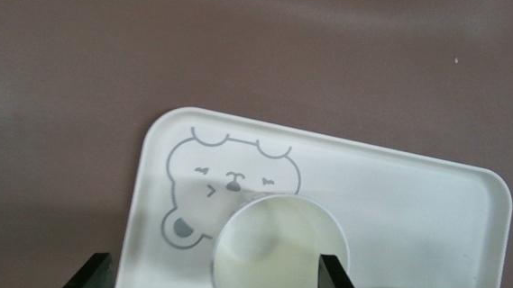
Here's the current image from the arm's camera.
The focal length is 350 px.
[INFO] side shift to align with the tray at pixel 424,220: Right 17 cm.
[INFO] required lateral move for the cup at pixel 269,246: Right.
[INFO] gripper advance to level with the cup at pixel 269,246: 10 cm.
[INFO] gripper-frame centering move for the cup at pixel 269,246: Right 3 cm, then down 3 cm.
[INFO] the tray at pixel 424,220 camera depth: 29 cm.
